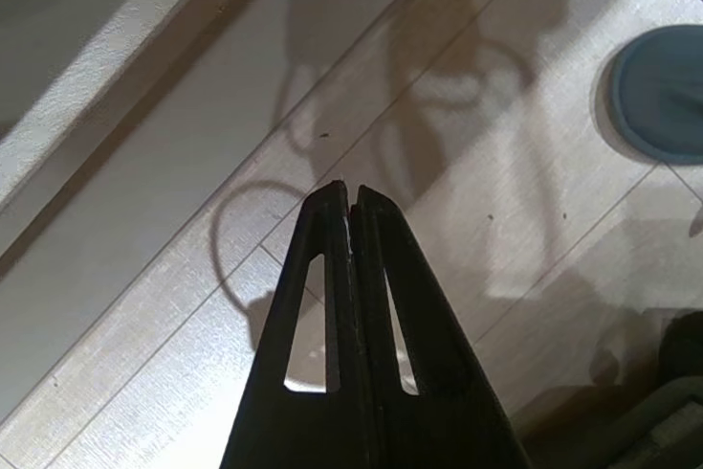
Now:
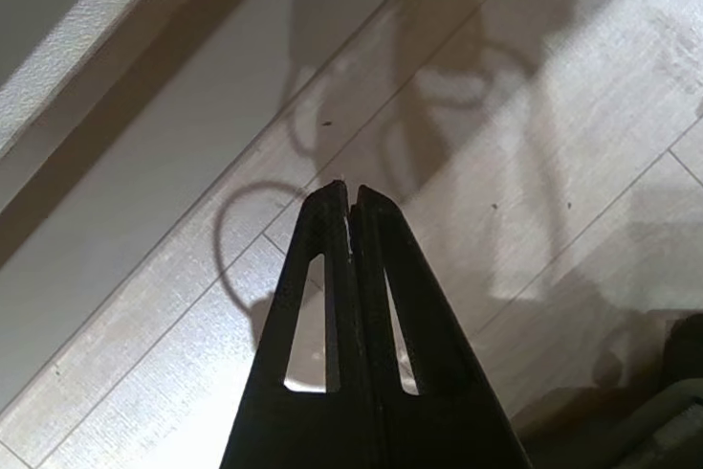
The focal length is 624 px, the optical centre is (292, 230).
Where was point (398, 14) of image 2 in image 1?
[394, 27]
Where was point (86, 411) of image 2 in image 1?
[84, 422]
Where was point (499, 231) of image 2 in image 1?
[495, 241]
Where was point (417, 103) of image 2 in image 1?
[413, 109]
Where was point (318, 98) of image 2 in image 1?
[314, 111]
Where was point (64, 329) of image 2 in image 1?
[62, 342]
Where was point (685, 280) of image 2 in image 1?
[679, 290]
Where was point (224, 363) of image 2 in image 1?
[222, 373]
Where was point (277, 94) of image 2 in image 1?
[274, 108]
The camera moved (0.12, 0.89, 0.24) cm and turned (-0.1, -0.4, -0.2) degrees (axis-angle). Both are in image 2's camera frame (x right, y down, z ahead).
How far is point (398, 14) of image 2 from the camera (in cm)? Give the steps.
Same point in image 1: (394, 27)
Lens distortion: small
Corrected for the turn = (394, 27) rotated by (0.1, 0.4, 0.2) degrees = (399, 26)
Parallax in y = 26 - 14 = 12 px
Pixels from centre = 26 - 230 = -204 px
Depth = (focal length * move down - pixels from centre * move ahead) / parallax = (624 * 0.89 - (-204) * 0.24) / 12 = (555.36 - (-48.96)) / 12 = 604.32 / 12 = 50.4 cm
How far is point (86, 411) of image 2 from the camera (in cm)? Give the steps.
Same point in image 1: (84, 422)
Lens distortion: small
Corrected for the turn = (84, 422) rotated by (0.1, 0.4, 0.2) degrees = (88, 420)
Parallax in y = 420 - 411 = 9 px, too small to triangulate
Depth by eye: about 56.1 cm
